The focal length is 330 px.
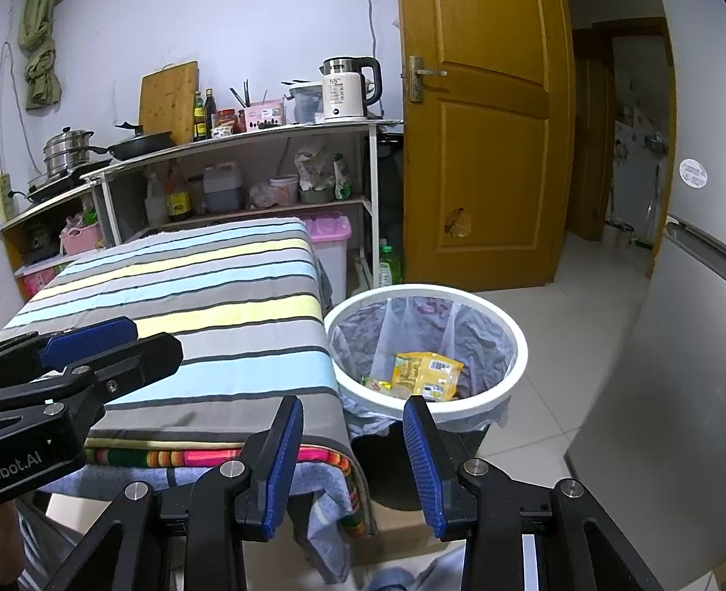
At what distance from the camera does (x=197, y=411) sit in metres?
0.206

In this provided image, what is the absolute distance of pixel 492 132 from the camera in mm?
1108

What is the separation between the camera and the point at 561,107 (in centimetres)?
107.9

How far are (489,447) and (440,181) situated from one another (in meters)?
0.931

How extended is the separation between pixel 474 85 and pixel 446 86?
11.8cm

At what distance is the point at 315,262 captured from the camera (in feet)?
1.611

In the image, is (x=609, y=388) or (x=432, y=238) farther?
(x=432, y=238)

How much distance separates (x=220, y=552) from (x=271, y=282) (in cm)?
36.7

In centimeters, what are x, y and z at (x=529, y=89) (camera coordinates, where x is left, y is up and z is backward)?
(-68.4, 85.8, -102.9)

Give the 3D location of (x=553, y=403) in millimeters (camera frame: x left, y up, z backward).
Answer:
(-578, -310, -831)

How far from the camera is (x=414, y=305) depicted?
0.471 metres

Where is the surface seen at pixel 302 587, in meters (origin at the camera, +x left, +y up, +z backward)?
(0.108, -0.537, -0.423)

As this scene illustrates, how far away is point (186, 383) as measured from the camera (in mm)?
234

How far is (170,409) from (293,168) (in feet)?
4.593

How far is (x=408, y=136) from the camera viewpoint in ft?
3.540

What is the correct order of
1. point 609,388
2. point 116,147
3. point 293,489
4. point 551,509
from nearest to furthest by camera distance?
1. point 551,509
2. point 293,489
3. point 609,388
4. point 116,147

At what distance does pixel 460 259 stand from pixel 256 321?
1162mm

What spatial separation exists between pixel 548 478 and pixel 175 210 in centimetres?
164.0

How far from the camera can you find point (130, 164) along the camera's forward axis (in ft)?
2.926

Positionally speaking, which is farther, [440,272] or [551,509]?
[440,272]

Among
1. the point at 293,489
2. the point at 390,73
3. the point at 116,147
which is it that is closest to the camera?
the point at 293,489

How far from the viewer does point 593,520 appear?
50 mm
